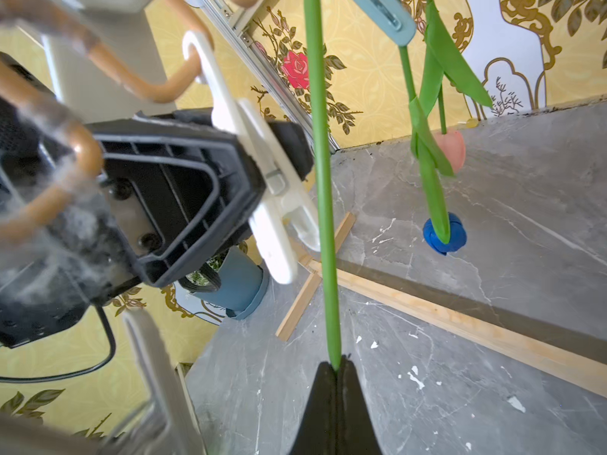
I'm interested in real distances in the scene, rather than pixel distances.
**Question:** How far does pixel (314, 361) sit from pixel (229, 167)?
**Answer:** 15.3 inches.

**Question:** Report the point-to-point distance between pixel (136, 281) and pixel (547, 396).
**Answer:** 13.2 inches.

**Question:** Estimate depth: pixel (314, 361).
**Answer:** 16.1 inches.

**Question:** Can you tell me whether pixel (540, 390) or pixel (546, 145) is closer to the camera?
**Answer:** Pixel (540, 390).

